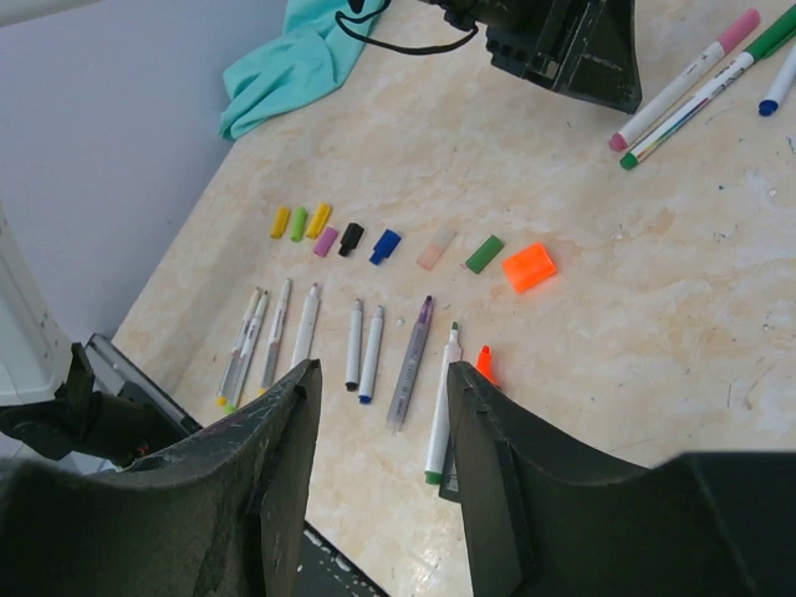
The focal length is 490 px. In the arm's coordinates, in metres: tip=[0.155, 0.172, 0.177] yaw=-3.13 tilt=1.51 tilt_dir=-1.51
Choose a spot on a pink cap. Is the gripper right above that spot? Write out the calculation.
Pink cap: pixel (748, 24)
Where the gripper would land: (566, 489)
Error right in the image ≈ 0.185 m
Error up in the image ≈ 0.272 m
Image right, in the arm's axes = (cos(yaw), sin(yaw)) = (cos(-3.13), sin(-3.13)) = (-1.000, -0.012)
Image up, in the arm's axes = (-sin(yaw), cos(yaw)) = (0.012, -1.000)
Move = error right × image right + error up × image up = 0.185 × (-1.000, -0.012) + 0.272 × (0.012, -1.000) = (-0.182, -0.274) m
Goal = tip + move = (0.155, 0.172) + (-0.182, -0.274) = (-0.027, -0.102) m
Length of the move = √((-0.182)² + (-0.274)²) = 0.329 m
Lined up (within 0.02 m)? 0.329 ≥ 0.02, so no
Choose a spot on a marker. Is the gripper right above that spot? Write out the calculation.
Marker: pixel (399, 407)
Where the gripper would land: (566, 489)
Error right in the image ≈ -0.103 m
Error up in the image ≈ 0.070 m
Image right, in the arm's axes = (cos(yaw), sin(yaw)) = (cos(-3.13), sin(-3.13)) = (-1.000, -0.012)
Image up, in the arm's axes = (-sin(yaw), cos(yaw)) = (0.012, -1.000)
Move = error right × image right + error up × image up = -0.103 × (-1.000, -0.012) + 0.070 × (0.012, -1.000) = (0.104, -0.069) m
Goal = tip + move = (0.155, 0.172) + (0.104, -0.069) = (0.259, 0.103) m
Length of the move = √(0.104² + (-0.069)²) = 0.125 m
Lined up (within 0.02 m)? 0.125 ≥ 0.02, so no
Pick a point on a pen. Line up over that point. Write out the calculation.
Pen: pixel (275, 338)
Where the gripper would land: (566, 489)
Error right in the image ≈ -0.244 m
Error up in the image ≈ 0.173 m
Image right, in the arm's axes = (cos(yaw), sin(yaw)) = (cos(-3.13), sin(-3.13)) = (-1.000, -0.012)
Image up, in the arm's axes = (-sin(yaw), cos(yaw)) = (0.012, -1.000)
Move = error right × image right + error up × image up = -0.244 × (-1.000, -0.012) + 0.173 × (0.012, -1.000) = (0.246, -0.170) m
Goal = tip + move = (0.155, 0.172) + (0.246, -0.170) = (0.401, 0.002) m
Length of the move = √(0.246² + (-0.170)²) = 0.299 m
Lined up before moving (within 0.02 m)? 0.299 ≥ 0.02, so no
